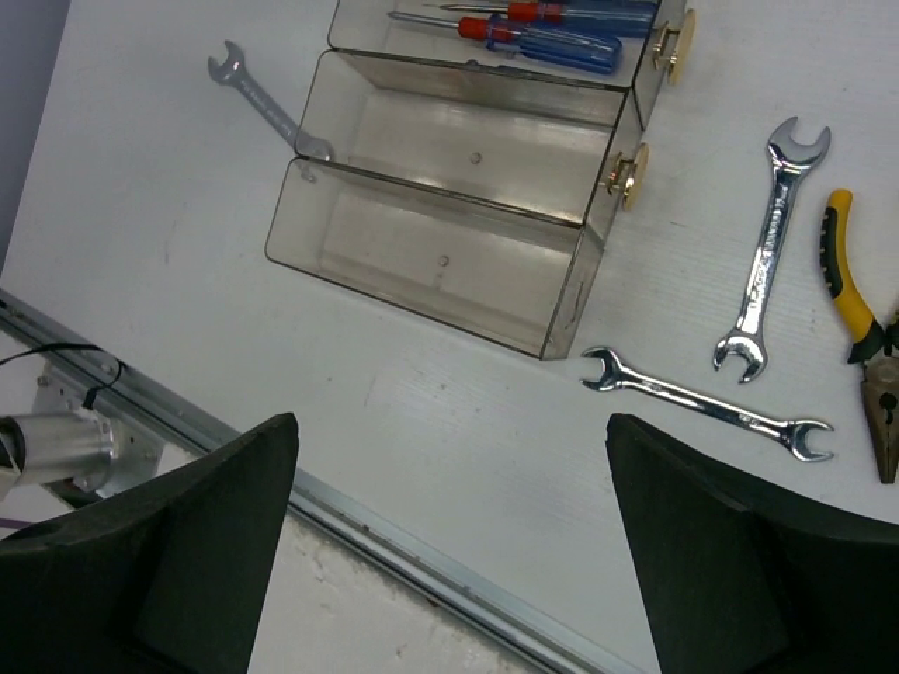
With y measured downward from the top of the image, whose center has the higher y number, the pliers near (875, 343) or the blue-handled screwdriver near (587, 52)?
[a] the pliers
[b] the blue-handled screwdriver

a

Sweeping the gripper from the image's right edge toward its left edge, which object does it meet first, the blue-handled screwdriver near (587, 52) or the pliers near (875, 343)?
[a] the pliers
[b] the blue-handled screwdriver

a

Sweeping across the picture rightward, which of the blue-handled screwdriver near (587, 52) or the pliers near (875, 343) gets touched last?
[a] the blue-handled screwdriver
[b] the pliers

b

